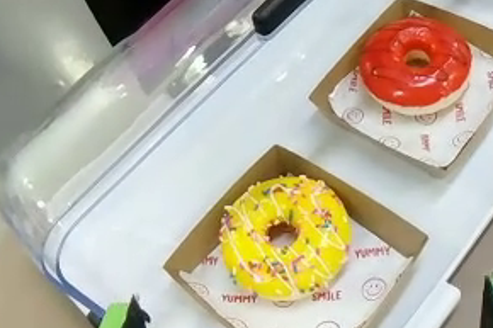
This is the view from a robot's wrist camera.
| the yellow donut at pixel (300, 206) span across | 4 inches. |
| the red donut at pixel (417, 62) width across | 4 inches. |
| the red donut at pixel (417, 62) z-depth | 21 inches. |
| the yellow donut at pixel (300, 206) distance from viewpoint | 17 inches. |
